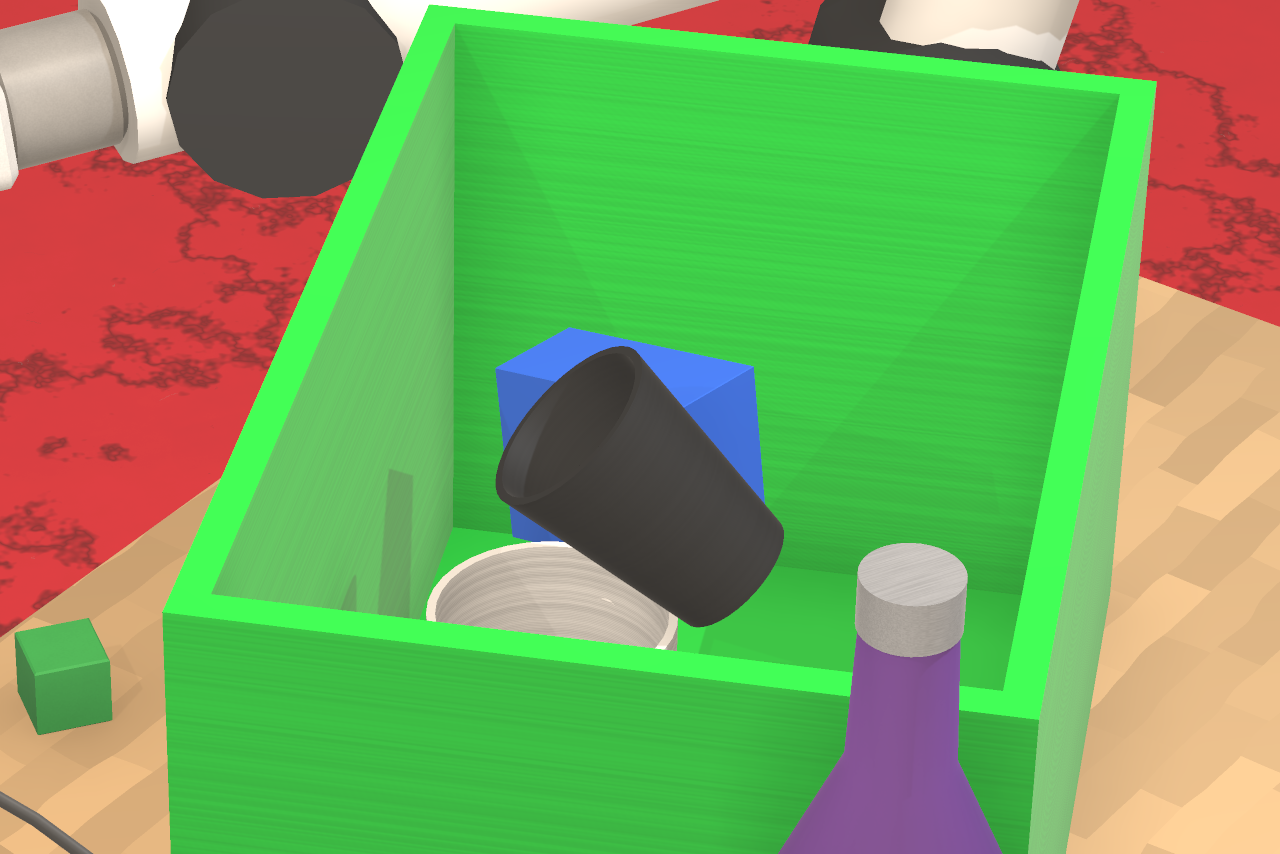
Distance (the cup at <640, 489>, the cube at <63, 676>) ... 0.28 meters
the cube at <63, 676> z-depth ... 1.80 meters
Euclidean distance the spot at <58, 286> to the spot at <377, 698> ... 2.12 meters
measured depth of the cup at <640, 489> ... 1.63 meters
